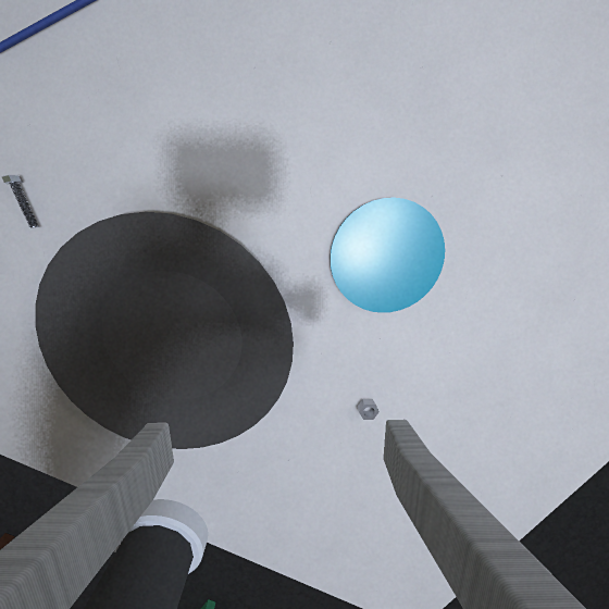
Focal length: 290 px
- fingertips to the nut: 0.17 m.
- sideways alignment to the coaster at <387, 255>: Right by 0.08 m.
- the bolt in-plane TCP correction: Left by 0.19 m, up by 0.10 m.
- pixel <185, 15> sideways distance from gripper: Left by 0.07 m.
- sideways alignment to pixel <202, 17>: Left by 0.05 m.
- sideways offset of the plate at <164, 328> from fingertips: Left by 0.11 m.
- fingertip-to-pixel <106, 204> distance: 0.22 m.
